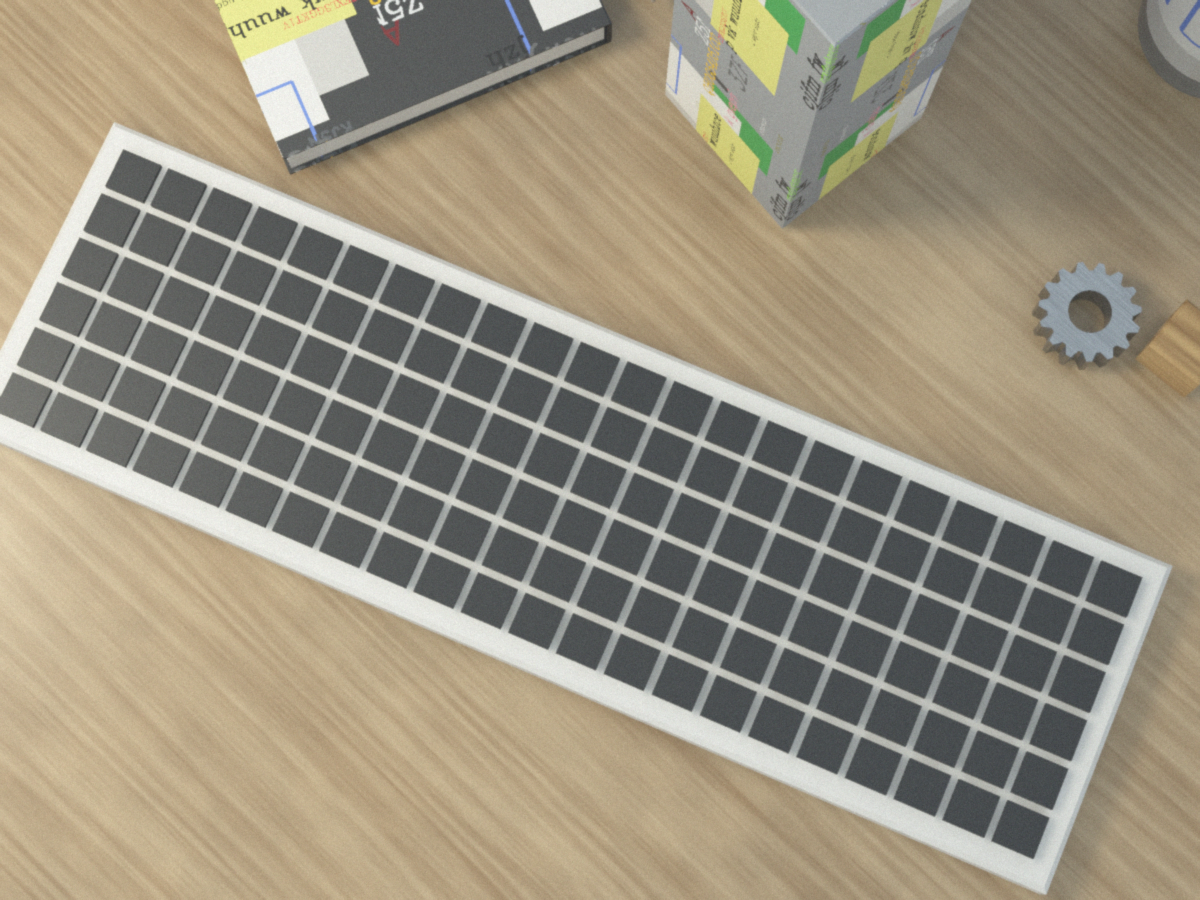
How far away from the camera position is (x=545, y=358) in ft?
2.77

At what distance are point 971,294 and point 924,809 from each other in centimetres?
19.9

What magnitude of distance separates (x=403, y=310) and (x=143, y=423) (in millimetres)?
106

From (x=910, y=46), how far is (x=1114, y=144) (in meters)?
0.15

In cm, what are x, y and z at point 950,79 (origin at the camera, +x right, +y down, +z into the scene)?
(13.7, -14.5, 88.4)

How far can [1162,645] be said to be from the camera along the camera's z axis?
841 millimetres

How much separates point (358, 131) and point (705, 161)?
0.442 ft

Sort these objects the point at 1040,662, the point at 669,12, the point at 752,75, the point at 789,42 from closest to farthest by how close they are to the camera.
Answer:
the point at 789,42, the point at 752,75, the point at 1040,662, the point at 669,12

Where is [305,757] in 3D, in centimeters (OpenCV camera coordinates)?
(-10.9, 11.3, 83.1)

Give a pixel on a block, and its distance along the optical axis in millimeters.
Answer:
(1176, 350), 839 millimeters

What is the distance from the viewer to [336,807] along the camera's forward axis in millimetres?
827

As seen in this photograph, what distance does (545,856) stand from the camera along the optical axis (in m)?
0.82

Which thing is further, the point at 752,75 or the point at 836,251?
the point at 836,251

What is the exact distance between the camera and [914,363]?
86.1 cm

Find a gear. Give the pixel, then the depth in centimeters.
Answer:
(1097, 294), 85.6 centimeters

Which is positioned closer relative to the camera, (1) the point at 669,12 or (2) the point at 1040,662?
(2) the point at 1040,662

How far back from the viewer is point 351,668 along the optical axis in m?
0.84

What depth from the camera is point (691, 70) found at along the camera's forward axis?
0.83m

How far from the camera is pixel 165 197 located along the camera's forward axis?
2.805 feet
